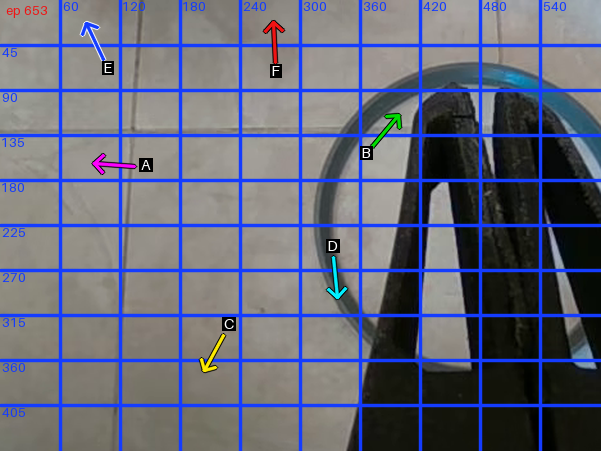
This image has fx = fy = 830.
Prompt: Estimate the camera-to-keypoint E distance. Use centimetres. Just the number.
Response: 71.4

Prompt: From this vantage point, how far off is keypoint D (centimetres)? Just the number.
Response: 65.6

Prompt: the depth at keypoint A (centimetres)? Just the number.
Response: 69.6

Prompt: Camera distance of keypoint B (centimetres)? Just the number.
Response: 67.3

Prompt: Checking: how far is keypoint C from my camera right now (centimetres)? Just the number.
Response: 66.5

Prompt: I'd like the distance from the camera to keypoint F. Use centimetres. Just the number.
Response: 69.6

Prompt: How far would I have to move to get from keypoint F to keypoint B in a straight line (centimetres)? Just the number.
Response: 13.4

